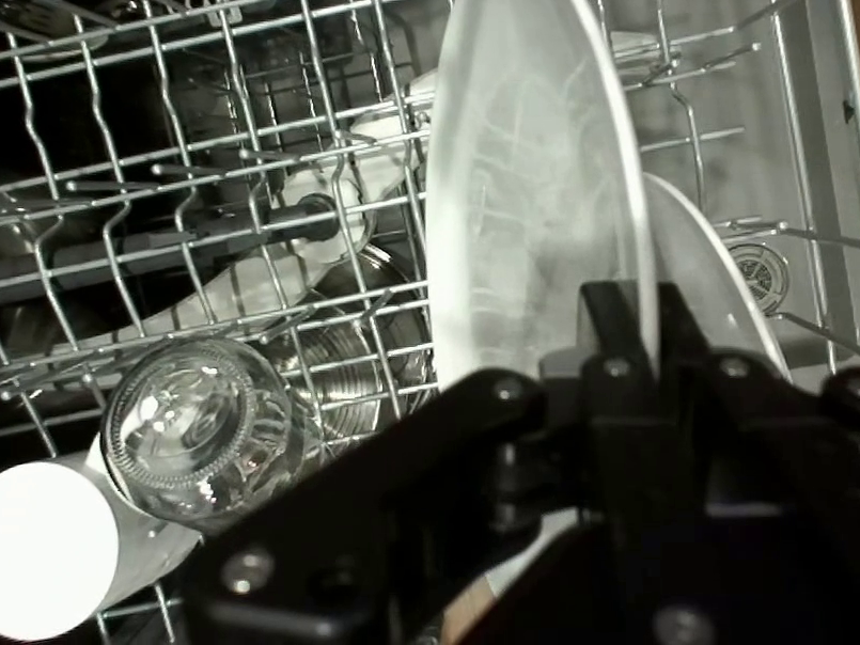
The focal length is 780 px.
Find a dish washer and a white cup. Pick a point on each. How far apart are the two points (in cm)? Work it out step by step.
Dish washer: pixel (102, 61), depth ≈ 44.7 cm
White cup: pixel (59, 550), depth ≈ 37.1 cm
Gap across the image ≈ 25.2 cm
Depth gap = 44.7 - 37.1 = 7.6 cm
Straight-line distance = √(gap across the image² + depth gap²) = √(25.2² + 7.6²) = 26.3 cm
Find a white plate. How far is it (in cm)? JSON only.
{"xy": [696, 264], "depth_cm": 29.3}
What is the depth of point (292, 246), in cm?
47.6
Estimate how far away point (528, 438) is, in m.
0.119
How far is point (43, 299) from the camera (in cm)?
46.3
